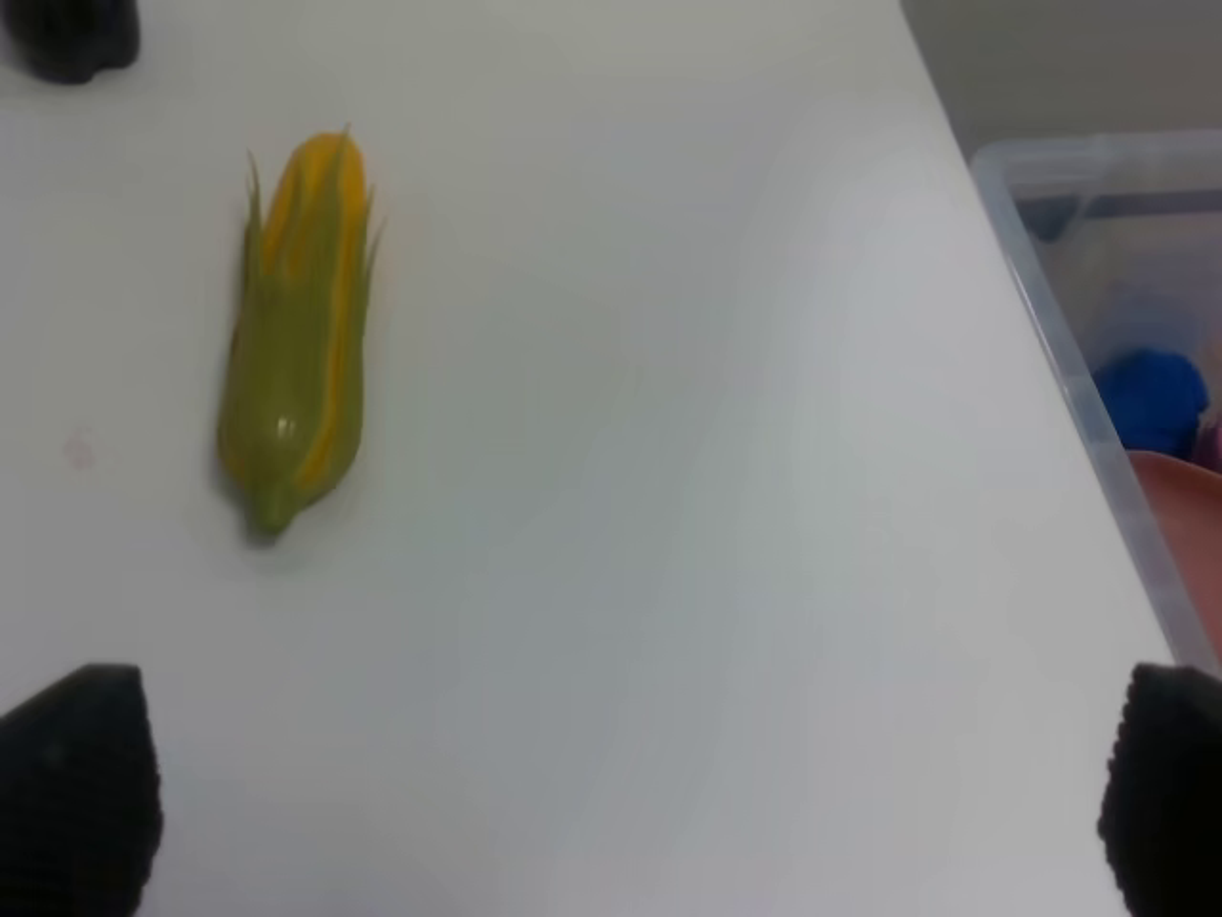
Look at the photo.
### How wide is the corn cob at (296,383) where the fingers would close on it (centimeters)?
~4.7 cm

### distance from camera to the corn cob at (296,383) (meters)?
~0.414 m

